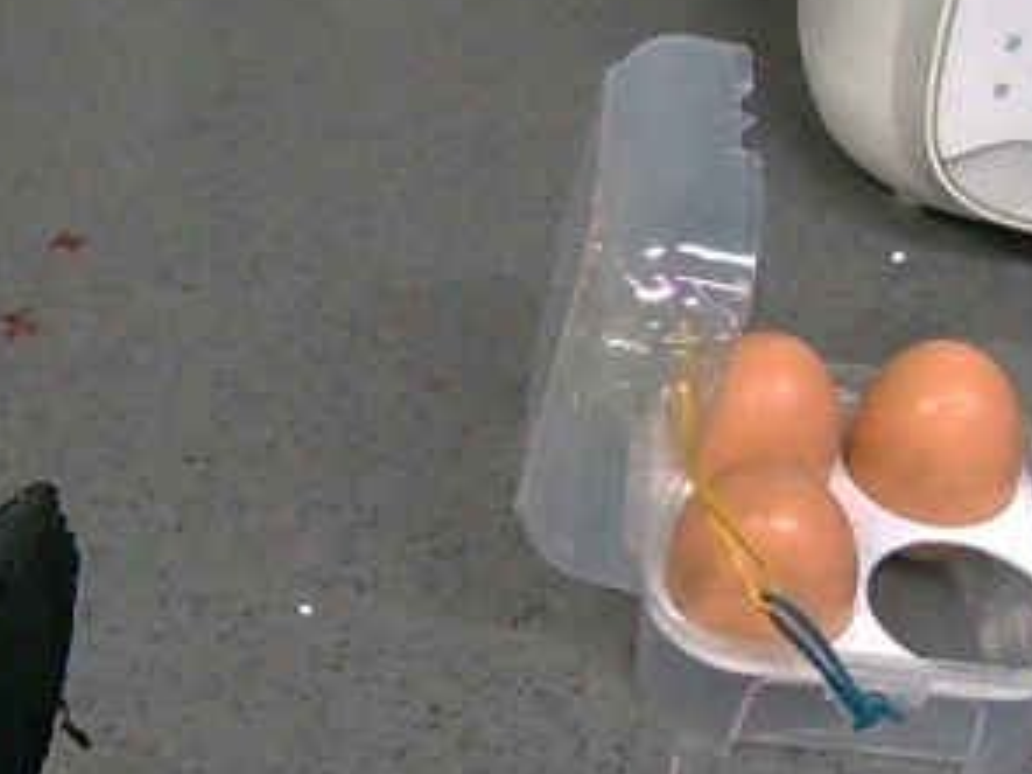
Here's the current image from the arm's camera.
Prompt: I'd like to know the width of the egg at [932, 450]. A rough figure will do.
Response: Something like 39 mm.

